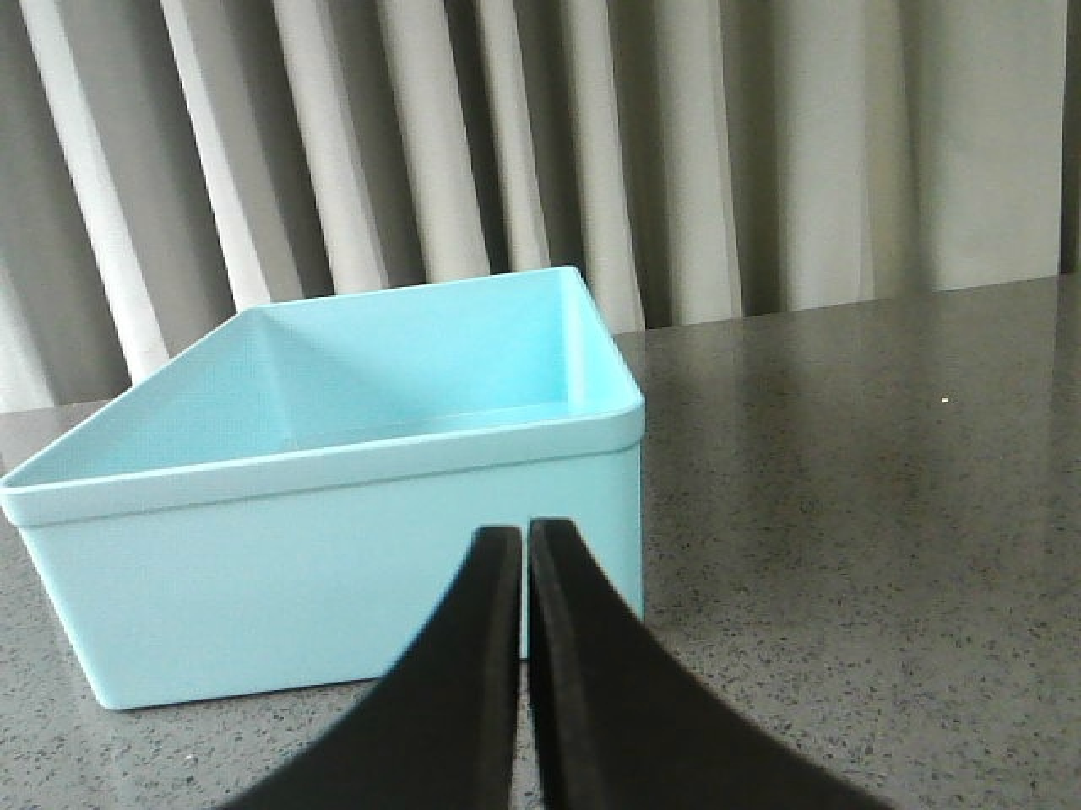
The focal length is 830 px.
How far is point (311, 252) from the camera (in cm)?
79.0
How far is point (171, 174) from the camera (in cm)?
75.0
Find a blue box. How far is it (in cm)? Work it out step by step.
Pixel: (340, 508)
Edges: (18, 530), (640, 451)
Size in pixels = sqrt((640 - 18)^2 + (530 - 451)^2) = 627 px
Actual size ≈ 22.2 cm
Distance = focal length * actual size / size in pixels = 830 * 22.2 / 627 = 29.4 cm
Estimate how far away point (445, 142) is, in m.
0.720
